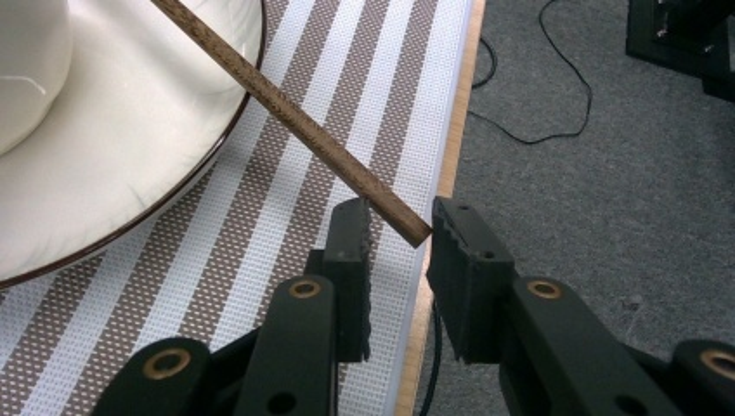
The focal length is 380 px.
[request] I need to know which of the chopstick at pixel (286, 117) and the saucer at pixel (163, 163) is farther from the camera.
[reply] saucer
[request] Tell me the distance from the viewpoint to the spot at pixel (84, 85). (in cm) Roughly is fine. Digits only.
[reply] 14
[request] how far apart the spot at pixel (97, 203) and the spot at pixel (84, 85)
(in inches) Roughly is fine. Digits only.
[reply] 2
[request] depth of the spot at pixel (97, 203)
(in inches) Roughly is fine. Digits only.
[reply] 5
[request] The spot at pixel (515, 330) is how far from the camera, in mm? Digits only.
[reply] 70
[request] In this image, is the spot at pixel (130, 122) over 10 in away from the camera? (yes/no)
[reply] No
